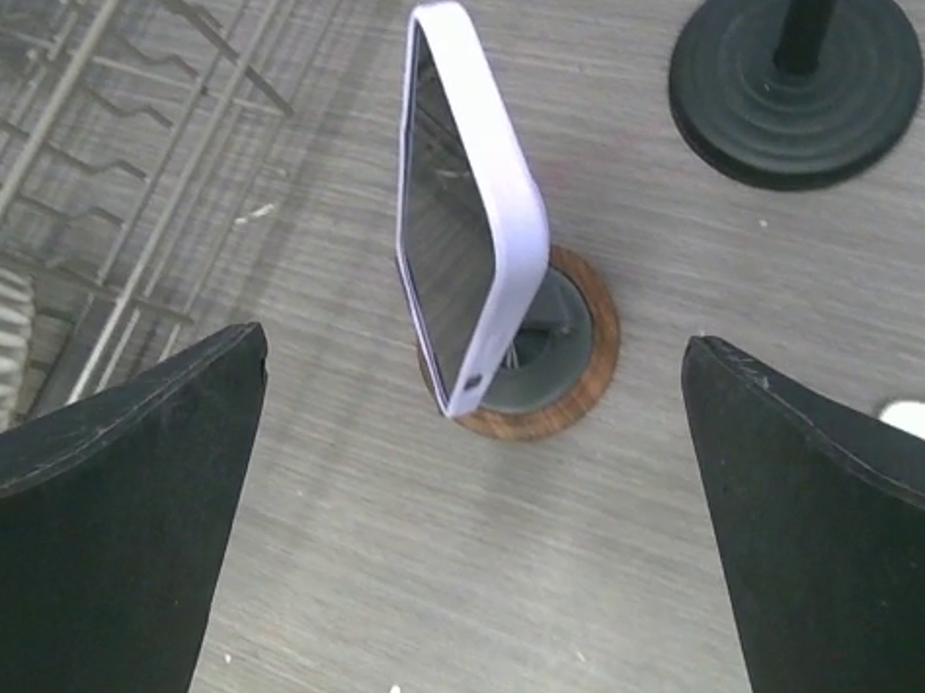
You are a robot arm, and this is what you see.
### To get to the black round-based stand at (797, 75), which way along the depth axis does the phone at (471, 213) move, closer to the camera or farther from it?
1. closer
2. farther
2

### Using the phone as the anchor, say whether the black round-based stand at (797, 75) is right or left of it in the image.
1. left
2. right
2

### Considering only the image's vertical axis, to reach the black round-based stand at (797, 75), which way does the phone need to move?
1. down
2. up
2

